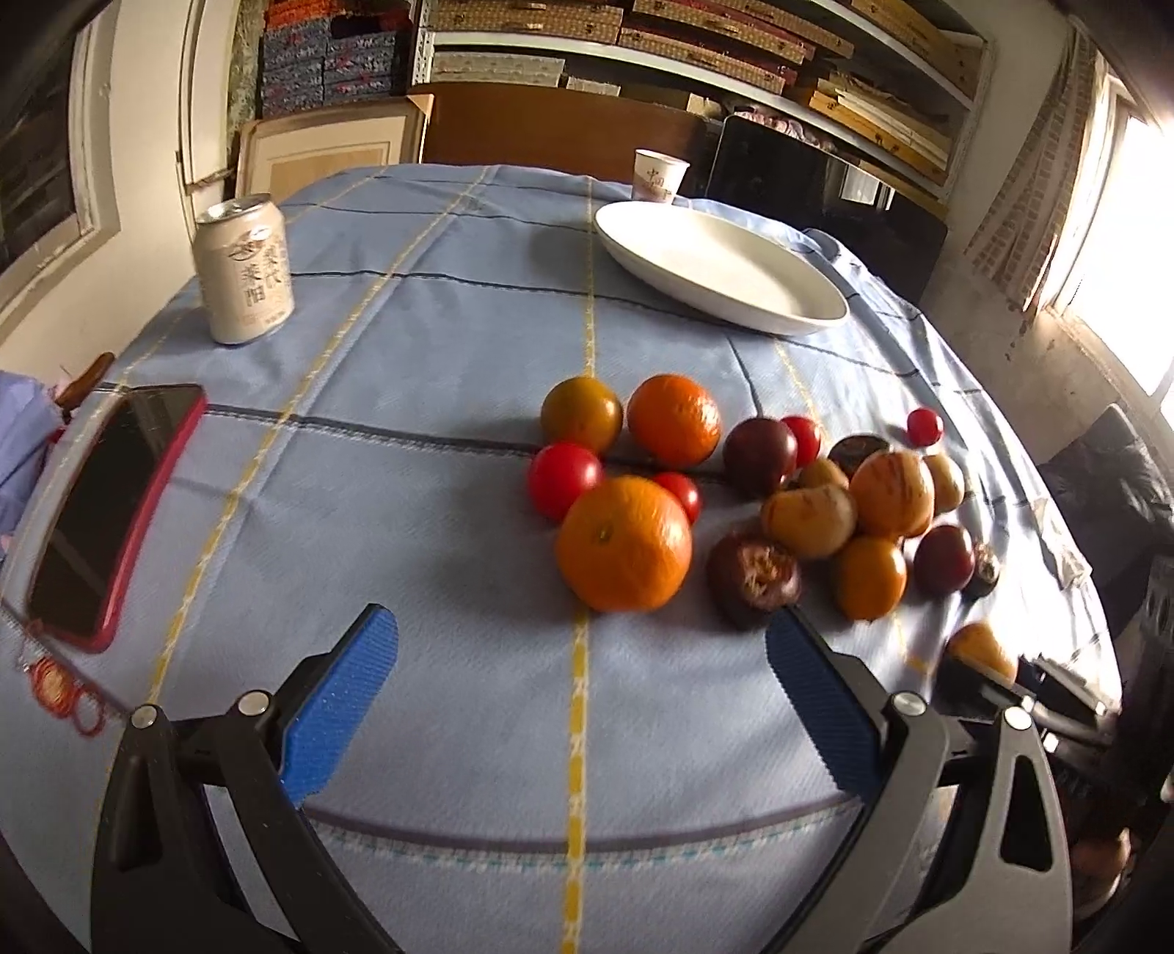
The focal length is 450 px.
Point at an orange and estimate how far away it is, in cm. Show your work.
Pixel: (625, 541)
Opposite edges: (555, 544), (691, 544)
Size in the image = 691 - 555 = 136 px
Actual size ≈ 4.6 cm
Distance from the camera = focal length · actual size / size in the image = 450 · 4.6 / 136 = 15.2 cm
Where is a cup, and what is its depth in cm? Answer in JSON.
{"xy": [658, 173], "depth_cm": 47.4}
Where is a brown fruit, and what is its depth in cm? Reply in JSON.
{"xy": [890, 485], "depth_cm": 16.3}
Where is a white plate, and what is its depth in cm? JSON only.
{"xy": [703, 260], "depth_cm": 41.9}
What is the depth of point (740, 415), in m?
0.258
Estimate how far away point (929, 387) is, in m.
0.351
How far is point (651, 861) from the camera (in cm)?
9.6
